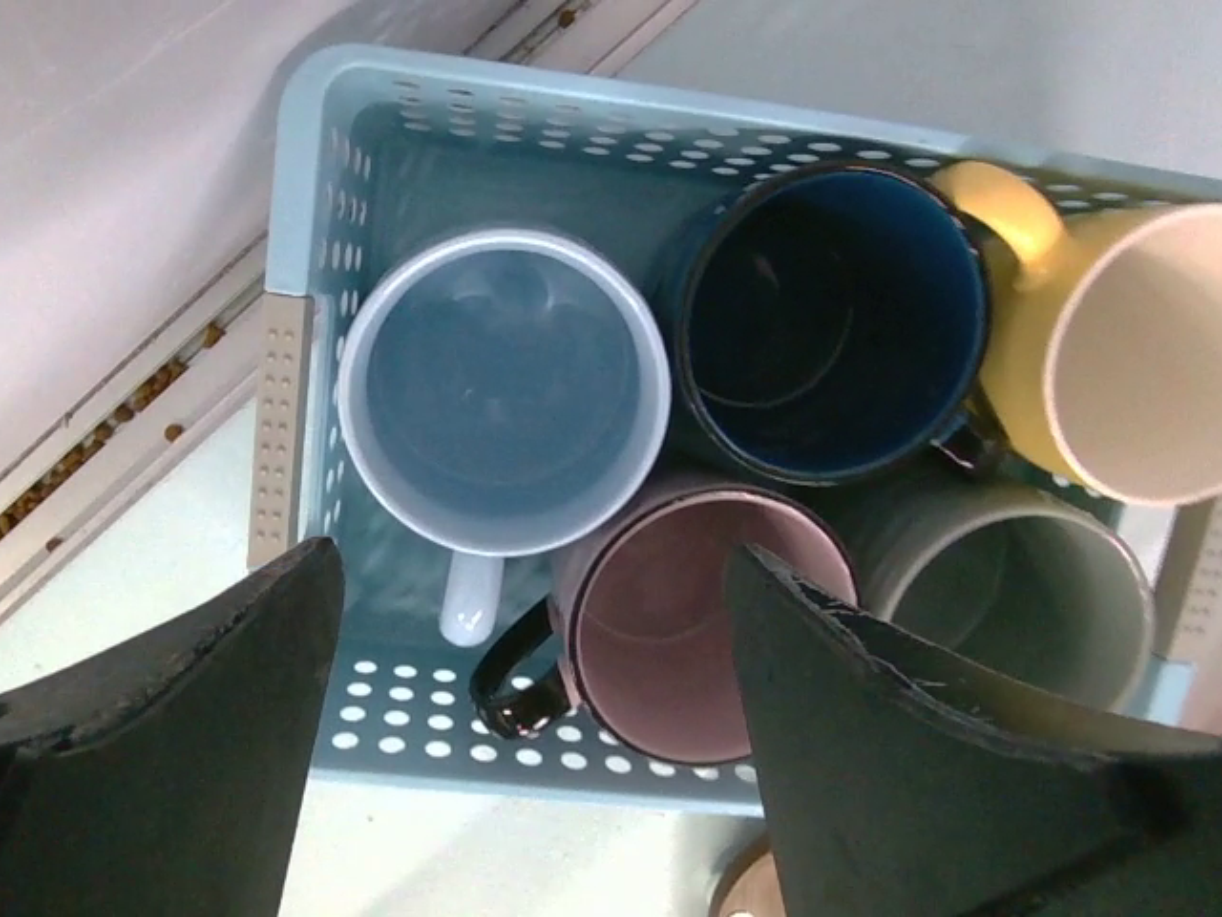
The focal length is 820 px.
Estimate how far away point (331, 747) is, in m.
0.250
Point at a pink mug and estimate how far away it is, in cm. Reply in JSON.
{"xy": [636, 616], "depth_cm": 31.7}
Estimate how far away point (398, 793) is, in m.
0.344
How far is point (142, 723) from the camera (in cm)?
7.6
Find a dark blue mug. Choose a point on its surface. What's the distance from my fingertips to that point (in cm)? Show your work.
Where the fingertips would meet: pixel (529, 565), depth ≈ 14.9 cm
Dark blue mug: pixel (821, 277), depth ≈ 30.1 cm
Ahead = object depth − fingertip depth = 30.1 − 14.9 = 15.2 cm
Right of the fingertips ≈ 10.6 cm
Down from the fingertips ≈ -8.6 cm
Distance = √(ahead² + right² + down²) = √(15.2² + 10.6² + (-8.6)²) = 20.4 cm
